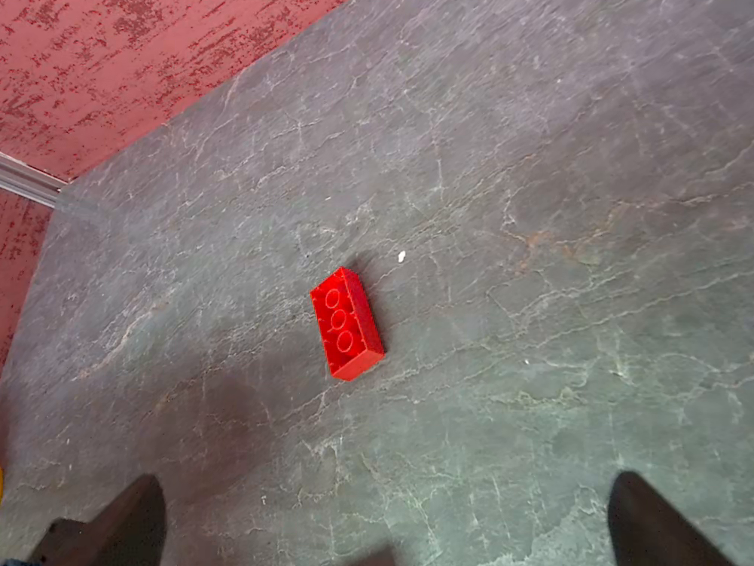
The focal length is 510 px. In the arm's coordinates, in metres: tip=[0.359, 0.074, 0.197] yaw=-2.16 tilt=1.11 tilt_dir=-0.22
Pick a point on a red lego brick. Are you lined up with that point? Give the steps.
Red lego brick: pixel (339, 300)
Where the gripper would land, going straight down: (633, 523)
Gap right in the picture ≈ -0.155 m
Gap up in the picture ≈ 0.124 m
Picture right, in the arm's axes = (cos(yaw), sin(yaw)) = (cos(-2.16), sin(-2.16)) = (-0.556, -0.831)
Picture up, in the arm's axes = (-sin(yaw), cos(yaw)) = (0.831, -0.556)
Move = gap right * picture right + gap up * picture up = -0.155 * (-0.556, -0.831) + 0.124 * (0.831, -0.556) = (0.189, 0.060) m
Goal = tip + move = (0.359, 0.074) + (0.189, 0.060) = (0.548, 0.134) m
Distance to move = sqrt(0.189^2 + 0.060^2) = 0.198 m
Lined up (within 0.02 m)? 0.198 >= 0.02, so no
